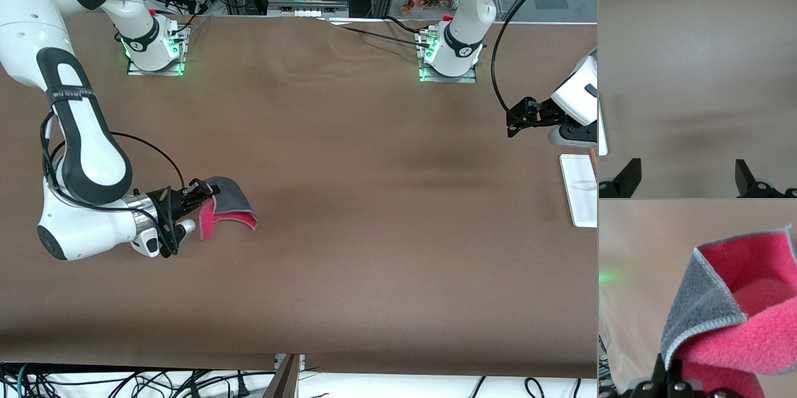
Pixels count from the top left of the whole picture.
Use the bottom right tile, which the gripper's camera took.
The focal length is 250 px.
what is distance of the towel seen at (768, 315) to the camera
About 0.132 m.

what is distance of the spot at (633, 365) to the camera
About 0.782 m.

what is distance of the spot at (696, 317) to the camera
About 0.144 m.

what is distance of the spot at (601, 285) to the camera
About 0.852 m.

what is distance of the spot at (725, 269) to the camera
About 0.216 m.

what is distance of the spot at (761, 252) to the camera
About 0.247 m.

